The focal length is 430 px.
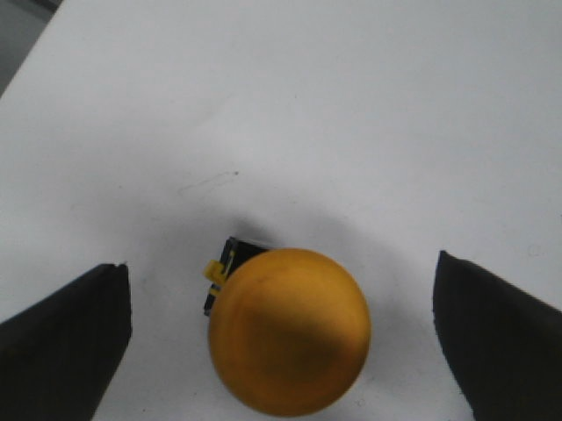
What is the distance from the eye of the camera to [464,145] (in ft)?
0.648

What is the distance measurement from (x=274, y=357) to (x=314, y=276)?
0.82 inches

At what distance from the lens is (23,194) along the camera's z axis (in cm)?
16.5

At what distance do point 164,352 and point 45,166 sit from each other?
8.6 centimetres

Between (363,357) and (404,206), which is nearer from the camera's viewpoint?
(363,357)

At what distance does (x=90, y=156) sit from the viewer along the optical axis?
17.1 centimetres

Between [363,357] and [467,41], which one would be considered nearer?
[363,357]

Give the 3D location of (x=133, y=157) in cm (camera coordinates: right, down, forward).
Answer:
(-6.0, -1.3, 17.3)

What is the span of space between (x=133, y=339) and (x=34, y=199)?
0.216ft

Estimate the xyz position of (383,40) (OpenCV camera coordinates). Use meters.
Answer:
(0.046, -0.068, 0.195)

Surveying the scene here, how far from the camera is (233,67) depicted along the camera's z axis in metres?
0.183

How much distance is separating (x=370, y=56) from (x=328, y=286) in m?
0.125

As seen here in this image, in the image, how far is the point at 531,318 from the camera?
7.9 cm

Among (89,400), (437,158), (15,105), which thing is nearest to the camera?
(89,400)

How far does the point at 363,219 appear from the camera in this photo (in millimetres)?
187

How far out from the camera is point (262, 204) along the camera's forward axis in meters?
0.180

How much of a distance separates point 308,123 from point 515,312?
0.121 m

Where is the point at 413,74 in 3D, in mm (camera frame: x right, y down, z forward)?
(60, -53, 196)

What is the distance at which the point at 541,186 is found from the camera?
20.2cm

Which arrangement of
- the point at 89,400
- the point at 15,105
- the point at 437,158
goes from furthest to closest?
the point at 437,158, the point at 15,105, the point at 89,400

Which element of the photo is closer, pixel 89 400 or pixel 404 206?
pixel 89 400

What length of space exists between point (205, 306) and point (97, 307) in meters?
0.073

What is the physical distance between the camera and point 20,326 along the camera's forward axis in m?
0.076
